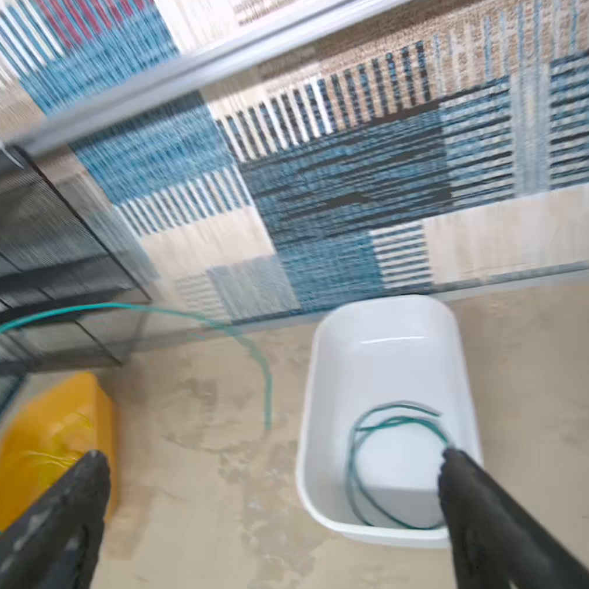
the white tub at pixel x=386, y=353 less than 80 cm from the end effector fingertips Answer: Yes.
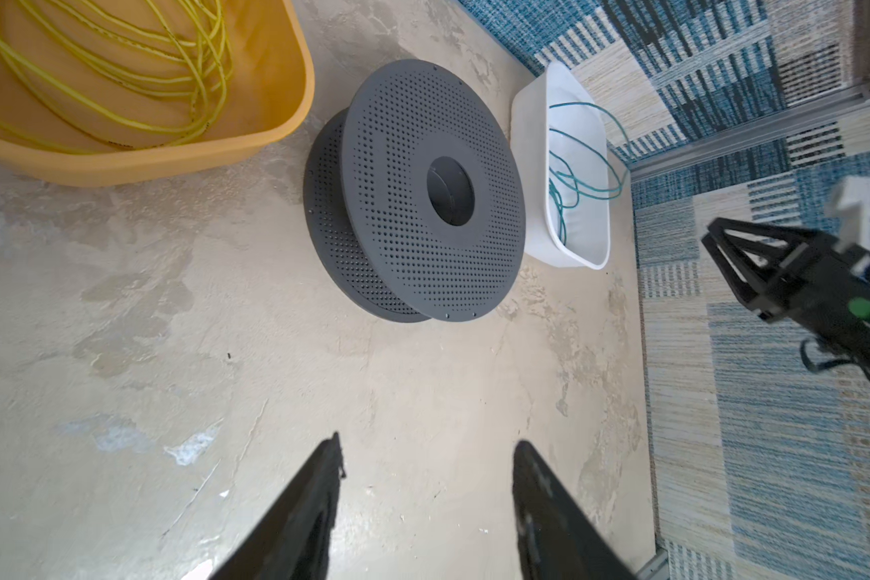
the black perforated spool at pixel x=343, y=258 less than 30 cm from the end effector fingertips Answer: Yes.
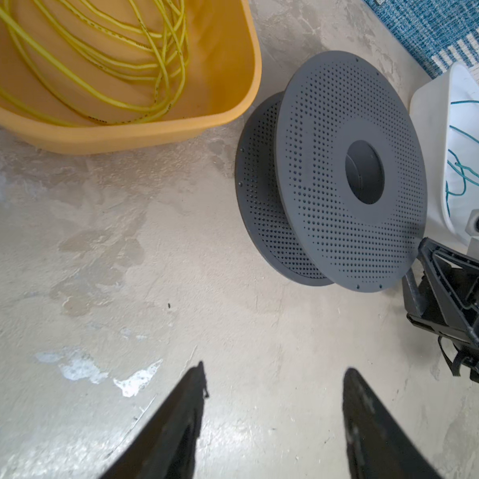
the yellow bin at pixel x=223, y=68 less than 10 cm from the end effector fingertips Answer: No.
